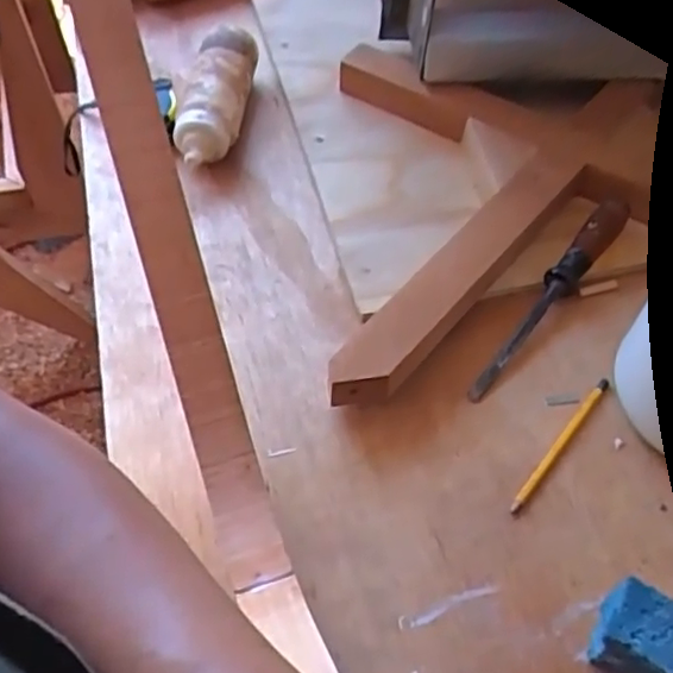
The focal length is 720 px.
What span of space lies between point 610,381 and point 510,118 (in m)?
0.294

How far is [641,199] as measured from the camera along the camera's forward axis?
0.725m

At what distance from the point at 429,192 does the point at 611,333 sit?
8.61 inches

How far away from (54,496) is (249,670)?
0.106 meters

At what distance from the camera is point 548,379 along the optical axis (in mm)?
612

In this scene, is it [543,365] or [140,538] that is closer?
[140,538]

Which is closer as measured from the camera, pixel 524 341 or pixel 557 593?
pixel 557 593

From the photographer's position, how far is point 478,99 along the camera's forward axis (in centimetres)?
74.4

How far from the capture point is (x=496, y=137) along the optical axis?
731 mm

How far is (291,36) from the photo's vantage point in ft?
2.815

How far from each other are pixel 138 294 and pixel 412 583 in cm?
35.0

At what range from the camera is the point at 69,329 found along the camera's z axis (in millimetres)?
1442

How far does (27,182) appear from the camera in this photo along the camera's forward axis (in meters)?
1.158

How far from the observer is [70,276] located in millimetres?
1710

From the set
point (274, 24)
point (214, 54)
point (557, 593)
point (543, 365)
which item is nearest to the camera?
point (557, 593)

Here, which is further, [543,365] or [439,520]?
[543,365]

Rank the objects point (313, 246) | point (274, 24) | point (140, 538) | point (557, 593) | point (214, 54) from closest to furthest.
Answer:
point (140, 538) < point (557, 593) < point (313, 246) < point (214, 54) < point (274, 24)

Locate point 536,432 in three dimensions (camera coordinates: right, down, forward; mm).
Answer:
(164, 78, 588)

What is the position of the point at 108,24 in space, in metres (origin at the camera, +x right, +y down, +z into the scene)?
(-0.154, -0.211, 0.484)

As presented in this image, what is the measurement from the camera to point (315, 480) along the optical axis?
56.2cm

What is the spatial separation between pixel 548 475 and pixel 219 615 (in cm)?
36.4

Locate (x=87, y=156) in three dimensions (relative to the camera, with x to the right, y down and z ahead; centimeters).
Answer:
(-27.4, -19.8, 78.8)

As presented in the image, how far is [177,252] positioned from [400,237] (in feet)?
0.826
